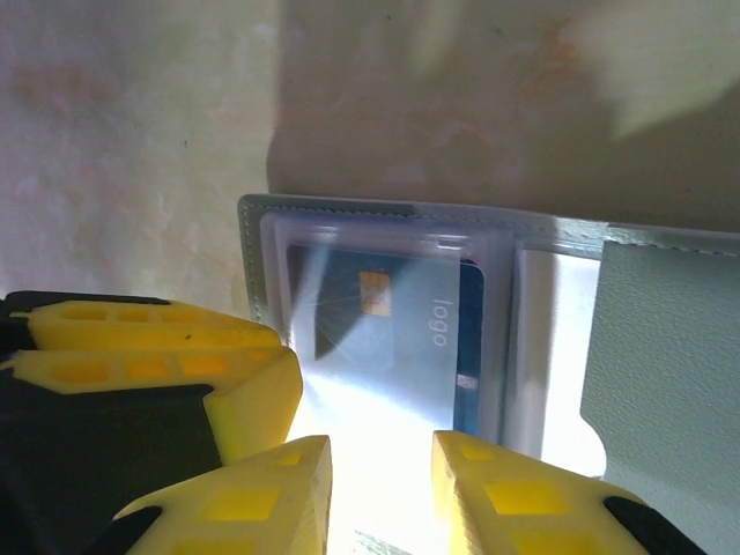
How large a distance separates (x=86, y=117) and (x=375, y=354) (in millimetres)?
156

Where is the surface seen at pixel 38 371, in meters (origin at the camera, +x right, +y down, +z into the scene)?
(-0.063, 0.018, 0.084)

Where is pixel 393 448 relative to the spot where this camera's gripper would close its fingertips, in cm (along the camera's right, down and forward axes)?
(0.4, 1.1, 3.2)

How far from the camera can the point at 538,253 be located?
0.094m

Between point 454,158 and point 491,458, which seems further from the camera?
point 454,158

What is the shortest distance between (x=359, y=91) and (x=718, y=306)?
0.292ft

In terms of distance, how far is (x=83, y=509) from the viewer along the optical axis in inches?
3.03

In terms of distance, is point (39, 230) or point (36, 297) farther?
point (39, 230)

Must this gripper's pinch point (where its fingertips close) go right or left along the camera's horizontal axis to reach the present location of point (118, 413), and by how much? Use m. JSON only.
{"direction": "left", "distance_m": 0.046}

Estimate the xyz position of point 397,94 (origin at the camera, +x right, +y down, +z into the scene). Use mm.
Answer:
(6, -44, 107)

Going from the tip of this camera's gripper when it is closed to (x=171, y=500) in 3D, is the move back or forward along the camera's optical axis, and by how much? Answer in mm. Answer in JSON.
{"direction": "back", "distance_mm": 27}

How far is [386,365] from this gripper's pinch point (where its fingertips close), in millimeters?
28

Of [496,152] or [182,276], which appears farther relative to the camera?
[182,276]

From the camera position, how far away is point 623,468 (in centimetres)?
9.5

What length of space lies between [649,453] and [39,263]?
285 millimetres

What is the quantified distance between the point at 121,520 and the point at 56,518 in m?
0.025

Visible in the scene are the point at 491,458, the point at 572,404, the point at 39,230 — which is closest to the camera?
the point at 491,458

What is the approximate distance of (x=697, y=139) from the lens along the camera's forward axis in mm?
79

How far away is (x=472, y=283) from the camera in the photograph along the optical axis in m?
0.099

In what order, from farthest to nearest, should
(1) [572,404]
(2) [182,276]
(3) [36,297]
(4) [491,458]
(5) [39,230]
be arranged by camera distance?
(5) [39,230], (2) [182,276], (3) [36,297], (1) [572,404], (4) [491,458]

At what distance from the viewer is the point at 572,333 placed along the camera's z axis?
9.4 cm

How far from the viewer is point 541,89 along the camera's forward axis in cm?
9.0

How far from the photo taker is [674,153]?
0.268ft

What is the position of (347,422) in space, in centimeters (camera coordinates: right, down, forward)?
(-0.8, 4.2, 13.1)

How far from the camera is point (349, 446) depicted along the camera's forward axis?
0.134 meters

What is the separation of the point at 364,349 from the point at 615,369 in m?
0.059
